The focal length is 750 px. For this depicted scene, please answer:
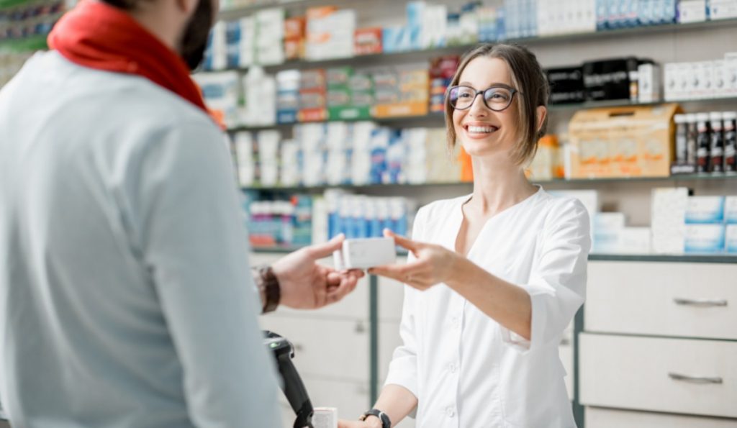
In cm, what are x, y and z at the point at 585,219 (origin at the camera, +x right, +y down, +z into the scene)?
(48, 1, 164)

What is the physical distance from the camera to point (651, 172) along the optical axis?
11.5 feet

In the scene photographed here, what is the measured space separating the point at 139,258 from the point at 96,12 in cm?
29

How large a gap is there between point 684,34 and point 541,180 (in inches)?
40.0

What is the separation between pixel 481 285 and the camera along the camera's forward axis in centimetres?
134

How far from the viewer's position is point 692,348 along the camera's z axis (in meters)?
3.21

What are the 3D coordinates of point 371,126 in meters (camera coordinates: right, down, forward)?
(0.01, -0.49, 4.16)

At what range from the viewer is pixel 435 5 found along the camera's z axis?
431cm

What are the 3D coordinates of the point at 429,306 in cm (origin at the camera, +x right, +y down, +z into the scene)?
(14, 21, 173)

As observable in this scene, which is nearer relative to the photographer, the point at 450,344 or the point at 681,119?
the point at 450,344

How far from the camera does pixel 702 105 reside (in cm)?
367

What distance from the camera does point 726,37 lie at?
3.64 metres

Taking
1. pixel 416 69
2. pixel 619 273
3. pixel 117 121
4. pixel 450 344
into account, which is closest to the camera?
pixel 117 121

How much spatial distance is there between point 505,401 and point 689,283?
200cm

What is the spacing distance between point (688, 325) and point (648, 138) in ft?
2.90

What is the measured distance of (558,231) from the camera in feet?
5.28

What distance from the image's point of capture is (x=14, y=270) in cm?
82

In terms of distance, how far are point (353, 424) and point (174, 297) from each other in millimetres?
899

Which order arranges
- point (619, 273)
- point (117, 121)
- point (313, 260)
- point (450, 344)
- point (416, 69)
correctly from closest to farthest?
point (117, 121)
point (313, 260)
point (450, 344)
point (619, 273)
point (416, 69)

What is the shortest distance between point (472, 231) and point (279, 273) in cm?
71

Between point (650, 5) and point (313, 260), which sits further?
point (650, 5)

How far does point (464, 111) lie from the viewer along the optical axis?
179 centimetres

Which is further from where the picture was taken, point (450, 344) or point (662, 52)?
point (662, 52)
